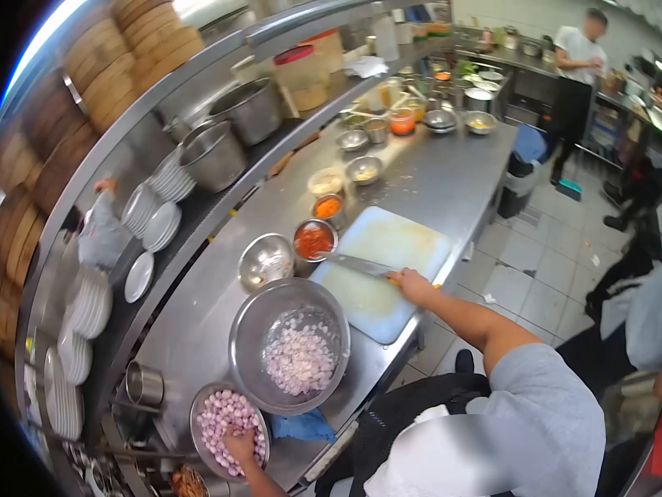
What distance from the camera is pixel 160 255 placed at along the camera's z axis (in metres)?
0.422

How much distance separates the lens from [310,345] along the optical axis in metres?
0.716

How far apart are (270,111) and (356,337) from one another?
0.636 metres

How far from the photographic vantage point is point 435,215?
2.733ft

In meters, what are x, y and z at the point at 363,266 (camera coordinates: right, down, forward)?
(0.098, 0.056, 0.775)

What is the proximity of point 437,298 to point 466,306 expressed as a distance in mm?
90

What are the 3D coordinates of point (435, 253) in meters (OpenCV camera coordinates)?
(0.308, 0.017, 0.714)

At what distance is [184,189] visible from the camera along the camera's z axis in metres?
0.473

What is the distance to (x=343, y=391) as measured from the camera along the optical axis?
2.177ft

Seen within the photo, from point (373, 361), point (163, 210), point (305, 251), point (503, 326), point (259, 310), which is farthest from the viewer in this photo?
point (305, 251)

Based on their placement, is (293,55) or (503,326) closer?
(503,326)

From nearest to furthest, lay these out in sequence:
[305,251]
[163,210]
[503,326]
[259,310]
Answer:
[503,326]
[163,210]
[259,310]
[305,251]

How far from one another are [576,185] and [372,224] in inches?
76.36

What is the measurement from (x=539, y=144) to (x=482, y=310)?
144.3cm

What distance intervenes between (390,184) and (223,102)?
686 millimetres

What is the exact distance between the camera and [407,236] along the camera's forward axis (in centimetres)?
76.0

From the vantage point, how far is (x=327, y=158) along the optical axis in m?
1.224

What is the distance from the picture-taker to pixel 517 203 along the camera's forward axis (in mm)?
1478

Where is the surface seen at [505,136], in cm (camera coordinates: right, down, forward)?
(85.4, -57.0, 97.0)

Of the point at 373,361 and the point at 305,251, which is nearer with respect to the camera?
the point at 373,361

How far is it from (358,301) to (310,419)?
382 mm

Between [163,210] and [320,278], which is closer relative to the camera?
[163,210]

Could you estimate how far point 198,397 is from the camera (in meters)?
0.629
